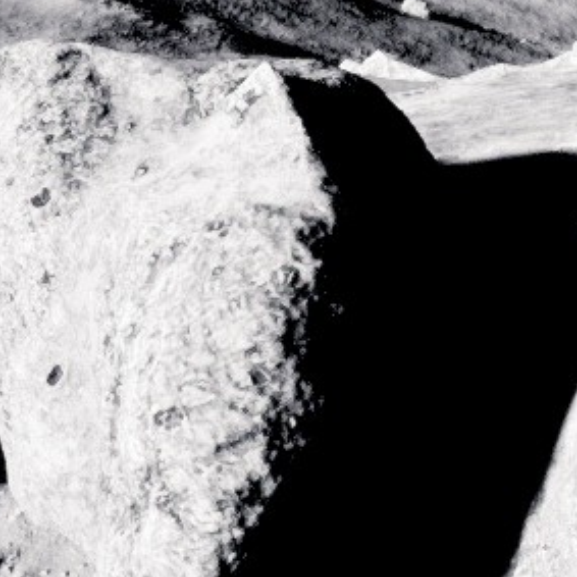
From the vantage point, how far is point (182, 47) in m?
48.6

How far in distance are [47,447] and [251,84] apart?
6.45ft

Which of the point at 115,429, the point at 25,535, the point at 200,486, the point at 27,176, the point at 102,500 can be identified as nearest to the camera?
the point at 200,486

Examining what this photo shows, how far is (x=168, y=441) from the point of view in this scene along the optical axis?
2.18m

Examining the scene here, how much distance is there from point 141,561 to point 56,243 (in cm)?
154

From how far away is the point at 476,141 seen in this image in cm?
471

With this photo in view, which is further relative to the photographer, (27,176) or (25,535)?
(25,535)

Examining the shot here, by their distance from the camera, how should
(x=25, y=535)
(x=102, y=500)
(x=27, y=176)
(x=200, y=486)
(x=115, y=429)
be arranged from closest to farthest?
(x=200, y=486) → (x=115, y=429) → (x=102, y=500) → (x=27, y=176) → (x=25, y=535)

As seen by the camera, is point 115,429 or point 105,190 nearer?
point 115,429

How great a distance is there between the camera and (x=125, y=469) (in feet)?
8.02

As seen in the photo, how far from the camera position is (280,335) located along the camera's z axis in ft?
6.91

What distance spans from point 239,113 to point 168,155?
1.29 feet

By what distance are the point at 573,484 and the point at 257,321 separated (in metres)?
1.24

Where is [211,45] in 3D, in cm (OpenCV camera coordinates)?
(-517, -1769, 5092)

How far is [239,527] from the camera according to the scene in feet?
7.00

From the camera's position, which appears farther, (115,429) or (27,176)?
(27,176)

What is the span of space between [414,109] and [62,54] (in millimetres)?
4977

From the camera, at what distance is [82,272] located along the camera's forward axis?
10.1ft

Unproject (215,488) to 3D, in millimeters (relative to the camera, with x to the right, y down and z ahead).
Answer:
(-217, 639, 2114)

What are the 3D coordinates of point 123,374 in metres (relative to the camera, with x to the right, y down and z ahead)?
(-0.58, 0.32, 2.55)

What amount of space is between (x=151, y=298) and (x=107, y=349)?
0.45m

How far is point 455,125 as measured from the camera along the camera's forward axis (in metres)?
5.66

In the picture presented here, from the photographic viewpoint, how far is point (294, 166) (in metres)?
2.58
